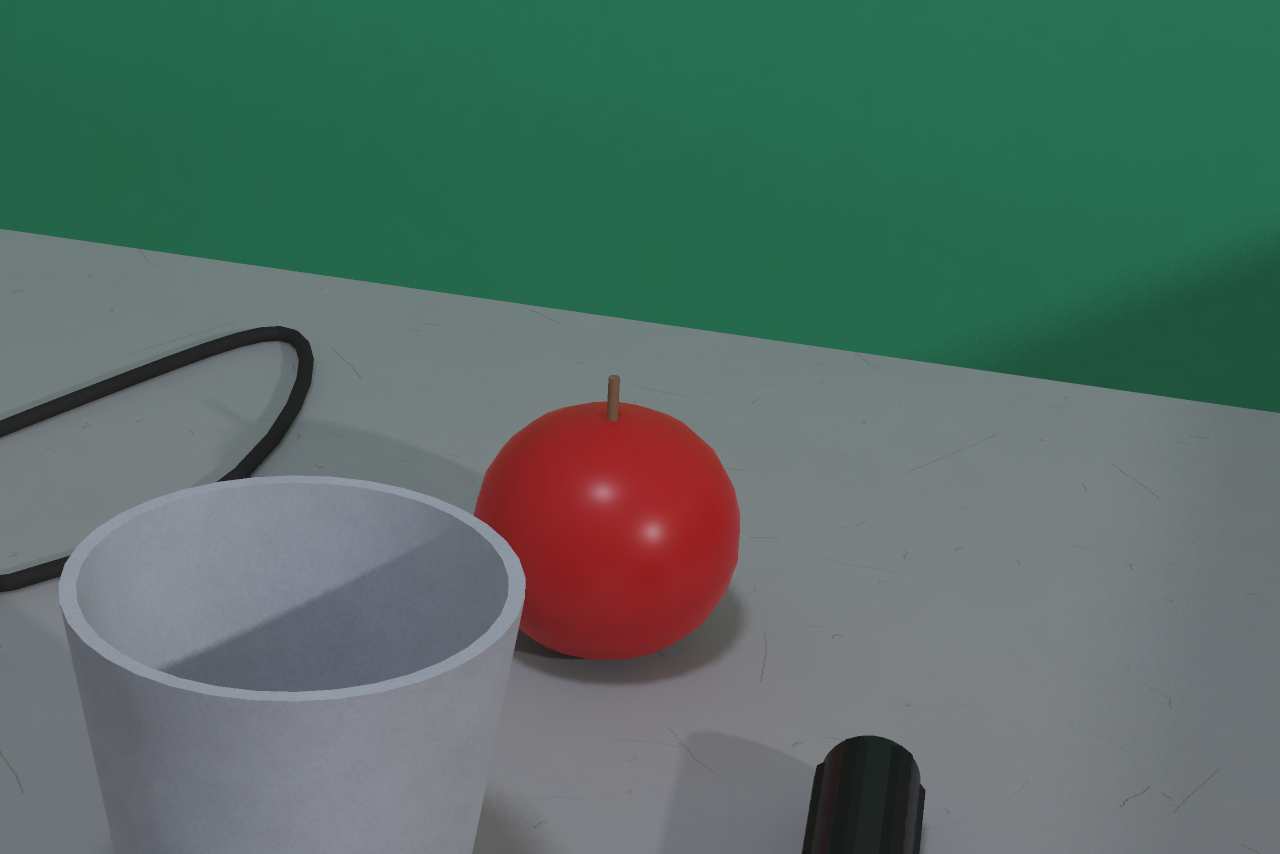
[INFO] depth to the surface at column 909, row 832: 579 millimeters.
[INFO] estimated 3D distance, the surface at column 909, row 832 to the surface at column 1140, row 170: 360 millimeters.
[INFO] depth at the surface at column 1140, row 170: 888 millimeters.
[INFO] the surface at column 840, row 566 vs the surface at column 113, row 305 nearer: The surface at column 840, row 566.
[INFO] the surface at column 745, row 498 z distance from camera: 739 millimeters.
